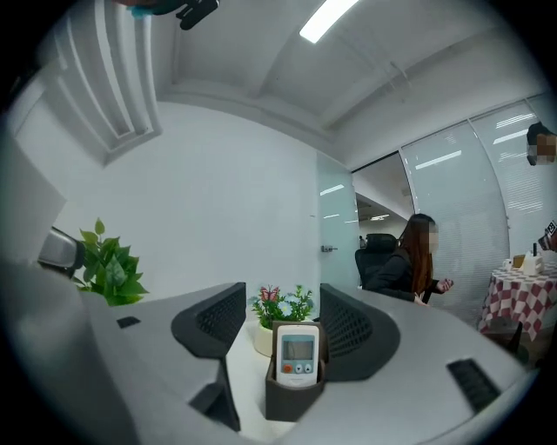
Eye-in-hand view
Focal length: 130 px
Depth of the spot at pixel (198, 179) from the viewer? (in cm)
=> 103 cm
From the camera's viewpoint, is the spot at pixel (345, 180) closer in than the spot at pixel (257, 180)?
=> No
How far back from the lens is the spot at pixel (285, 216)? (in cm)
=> 138 cm
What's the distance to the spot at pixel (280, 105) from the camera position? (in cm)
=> 178 cm
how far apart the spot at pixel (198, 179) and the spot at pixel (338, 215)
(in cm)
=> 170 cm
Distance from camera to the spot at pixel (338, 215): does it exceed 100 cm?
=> Yes
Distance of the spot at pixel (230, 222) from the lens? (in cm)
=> 112 cm
